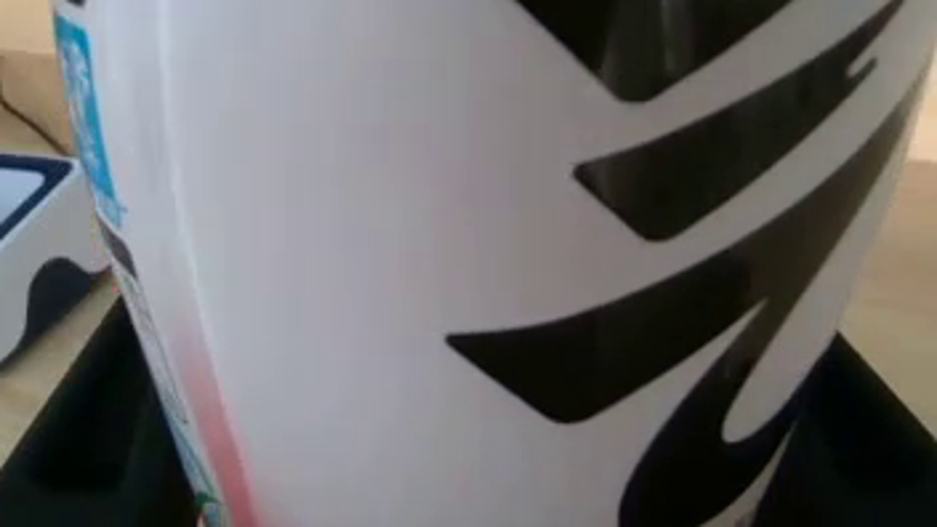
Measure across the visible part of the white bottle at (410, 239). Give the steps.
True size ≈ 6.0 cm
Endpoints: (110, 239), (869, 239)
Size in pixels = 869 - 110 = 759 px
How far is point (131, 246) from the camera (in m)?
0.066
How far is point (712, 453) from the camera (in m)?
0.072
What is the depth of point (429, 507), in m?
0.069
